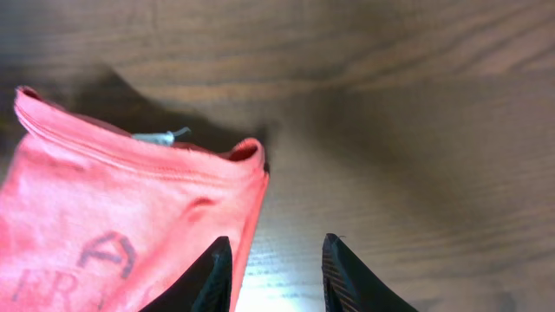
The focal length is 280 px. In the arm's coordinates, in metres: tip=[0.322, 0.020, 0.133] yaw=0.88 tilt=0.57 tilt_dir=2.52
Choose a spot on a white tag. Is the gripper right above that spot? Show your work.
White tag: pixel (160, 139)
Spot straight below the gripper: (282, 221)
Error right in the picture ~ -0.085 m
Error up in the picture ~ 0.060 m
Picture right, in the arm's axes = (cos(yaw), sin(yaw)) = (cos(0.88), sin(0.88)) = (0.637, 0.771)
Picture up, in the arm's axes = (-sin(yaw), cos(yaw)) = (-0.771, 0.637)
Move = error right * picture right + error up * picture up = -0.085 * (0.637, 0.771) + 0.060 * (-0.771, 0.637) = (-0.100, -0.027) m
New position = tip + move = (0.322, 0.020) + (-0.100, -0.027) = (0.222, -0.007) m
Distance to move = sqrt((-0.100)**2 + (-0.027)**2) = 0.104 m
Lined up (within 0.02 m)? 0.104 >= 0.02, so no
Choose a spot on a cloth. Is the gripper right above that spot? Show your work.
Cloth: pixel (120, 204)
Spot straight below the gripper: (282, 221)
Error right in the picture ~ -0.109 m
Error up in the picture ~ 0.015 m
Picture right, in the arm's axes = (cos(yaw), sin(yaw)) = (cos(0.88), sin(0.88)) = (0.637, 0.771)
Picture up, in the arm's axes = (-sin(yaw), cos(yaw)) = (-0.771, 0.637)
Move = error right * picture right + error up * picture up = -0.109 * (0.637, 0.771) + 0.015 * (-0.771, 0.637) = (-0.081, -0.074) m
New position = tip + move = (0.322, 0.020) + (-0.081, -0.074) = (0.241, -0.054) m
Distance to move = sqrt((-0.081)**2 + (-0.074)**2) = 0.110 m
Lined up (within 0.02 m)? 0.110 >= 0.02, so no
